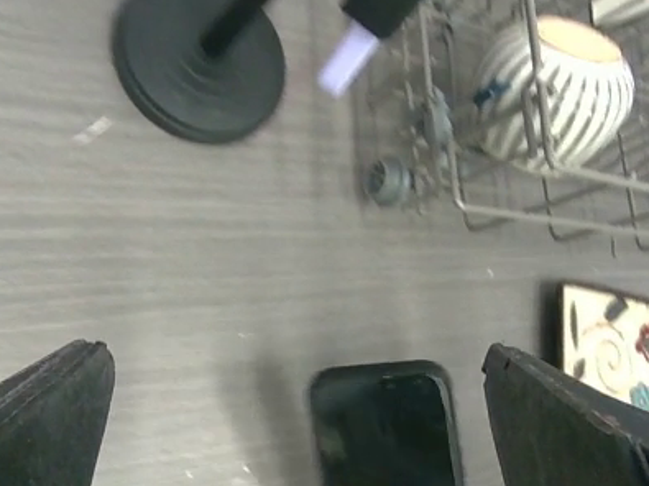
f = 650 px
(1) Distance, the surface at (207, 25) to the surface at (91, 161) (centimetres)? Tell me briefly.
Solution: As the crow flies, the surface at (207, 25) to the surface at (91, 161) is 11.3 centimetres.
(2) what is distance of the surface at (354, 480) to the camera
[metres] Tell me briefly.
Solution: The surface at (354, 480) appears at a camera distance of 0.329 metres.
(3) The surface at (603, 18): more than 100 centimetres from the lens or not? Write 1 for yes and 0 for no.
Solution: 0
